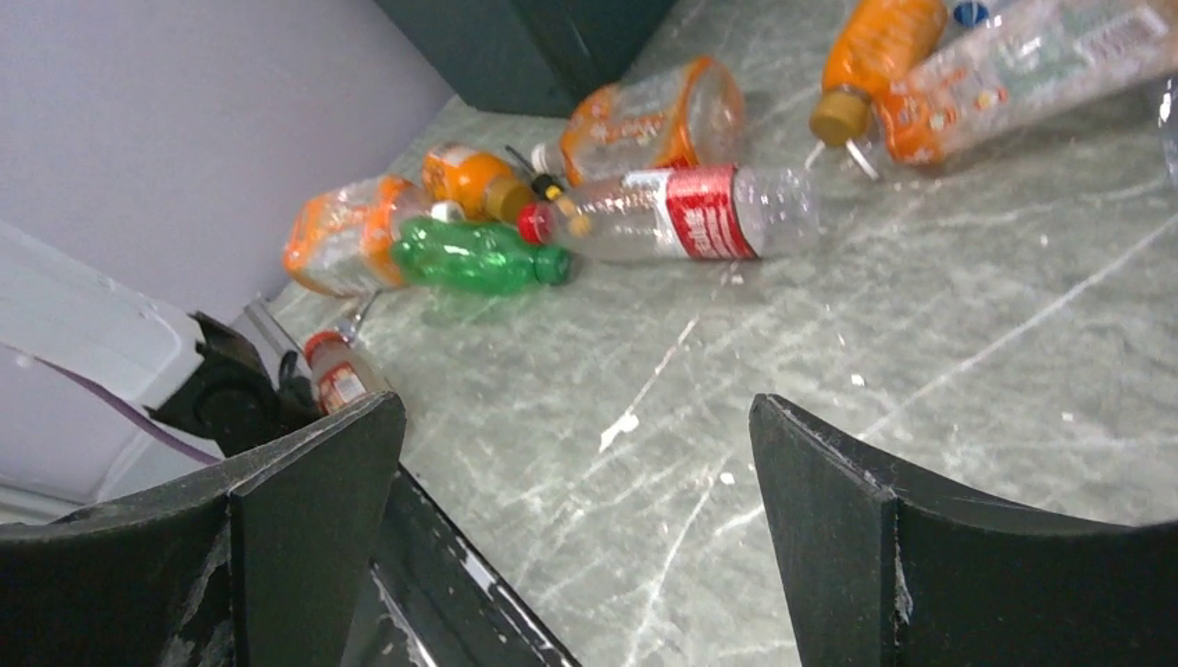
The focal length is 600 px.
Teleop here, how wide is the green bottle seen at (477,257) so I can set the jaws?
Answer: 5.7cm or so.
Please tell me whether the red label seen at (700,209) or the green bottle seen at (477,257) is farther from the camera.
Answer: The more distant is the green bottle.
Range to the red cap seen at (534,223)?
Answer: Depth: 47.3cm.
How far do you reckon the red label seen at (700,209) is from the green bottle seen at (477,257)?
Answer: approx 19.9cm
